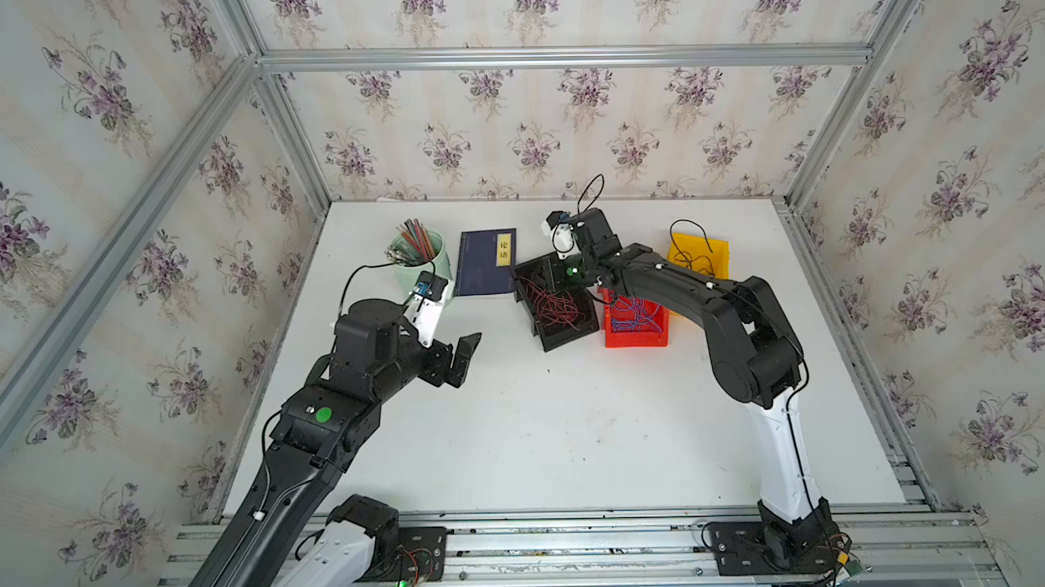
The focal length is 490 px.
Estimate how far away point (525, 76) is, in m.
1.032
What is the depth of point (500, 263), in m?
1.093
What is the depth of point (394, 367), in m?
0.585
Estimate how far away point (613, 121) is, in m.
1.115
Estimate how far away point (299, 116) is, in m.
1.091
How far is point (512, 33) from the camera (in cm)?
96.9
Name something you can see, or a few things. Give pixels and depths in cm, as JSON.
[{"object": "dark blue book", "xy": [487, 260], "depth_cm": 109.5}, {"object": "coloured pencils bundle", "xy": [413, 244], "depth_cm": 97.7}]
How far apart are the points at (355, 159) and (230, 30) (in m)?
0.365
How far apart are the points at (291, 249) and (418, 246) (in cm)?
36.1
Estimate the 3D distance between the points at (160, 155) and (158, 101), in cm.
8.1
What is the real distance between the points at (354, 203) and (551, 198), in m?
0.497
